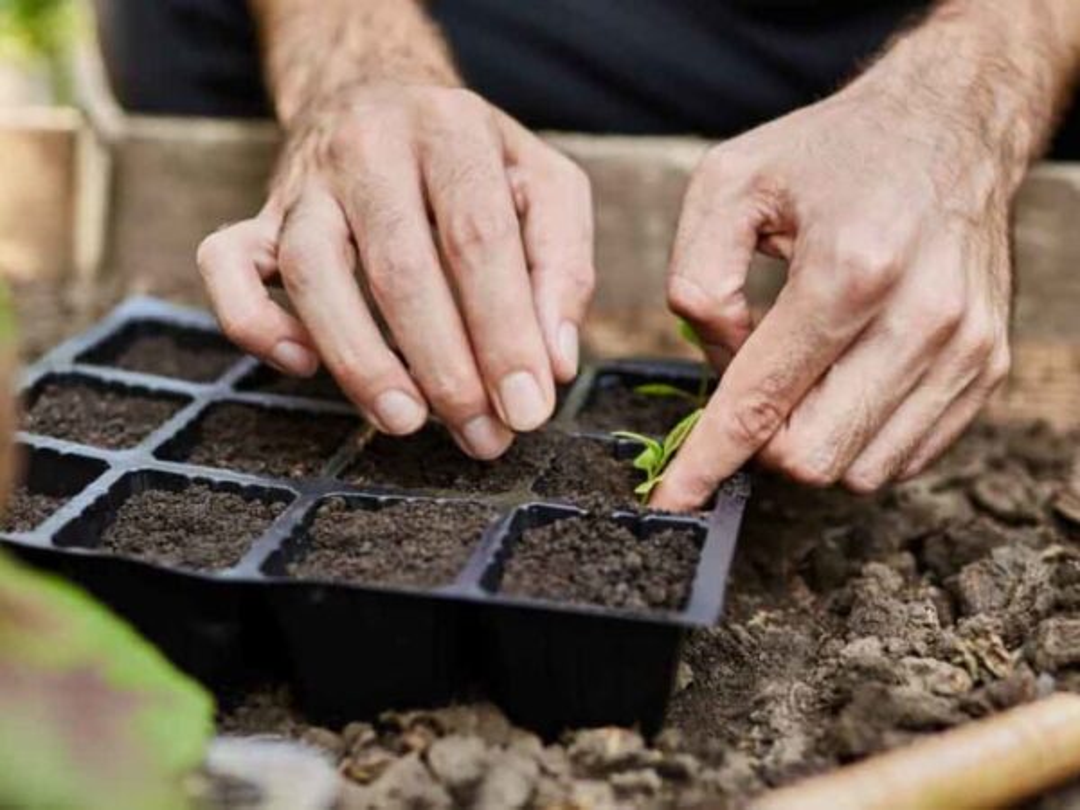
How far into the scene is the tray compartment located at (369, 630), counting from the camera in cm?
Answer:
66.1
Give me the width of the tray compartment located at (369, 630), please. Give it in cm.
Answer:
6.2
